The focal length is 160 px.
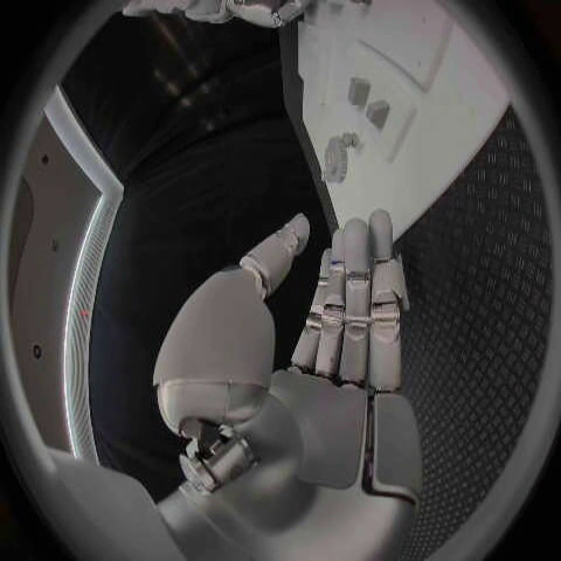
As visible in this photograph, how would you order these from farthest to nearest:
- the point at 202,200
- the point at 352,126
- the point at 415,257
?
the point at 202,200 > the point at 352,126 > the point at 415,257

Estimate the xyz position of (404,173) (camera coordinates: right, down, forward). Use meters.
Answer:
(0.102, -0.073, 0.099)

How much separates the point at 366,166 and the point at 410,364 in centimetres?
18.0

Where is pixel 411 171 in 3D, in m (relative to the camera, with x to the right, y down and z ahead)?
(0.102, -0.070, 0.090)

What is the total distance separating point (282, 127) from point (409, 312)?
153.0 centimetres

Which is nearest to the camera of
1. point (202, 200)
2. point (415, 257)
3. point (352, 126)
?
point (415, 257)

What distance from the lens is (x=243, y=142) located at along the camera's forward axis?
3.785 feet

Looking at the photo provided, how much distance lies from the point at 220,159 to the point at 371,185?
1368mm

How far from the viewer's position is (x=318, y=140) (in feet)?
0.944

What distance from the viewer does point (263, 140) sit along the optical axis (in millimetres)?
1132

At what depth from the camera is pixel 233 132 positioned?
1212 mm

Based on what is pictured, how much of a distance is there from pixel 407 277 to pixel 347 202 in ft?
0.471

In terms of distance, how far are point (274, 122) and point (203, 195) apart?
85.8cm

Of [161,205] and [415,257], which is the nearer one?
[415,257]

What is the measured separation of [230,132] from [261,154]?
49.3 centimetres

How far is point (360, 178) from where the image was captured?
17.3cm

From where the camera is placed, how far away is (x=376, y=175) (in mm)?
138

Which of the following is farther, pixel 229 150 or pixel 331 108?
pixel 229 150

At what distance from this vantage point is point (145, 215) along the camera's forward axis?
1.100m

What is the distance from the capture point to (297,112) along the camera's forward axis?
391mm

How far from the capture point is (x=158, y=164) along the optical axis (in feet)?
4.102

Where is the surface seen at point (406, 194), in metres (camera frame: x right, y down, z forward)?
(0.105, -0.059, 0.104)

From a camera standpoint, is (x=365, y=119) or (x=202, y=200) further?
(x=202, y=200)
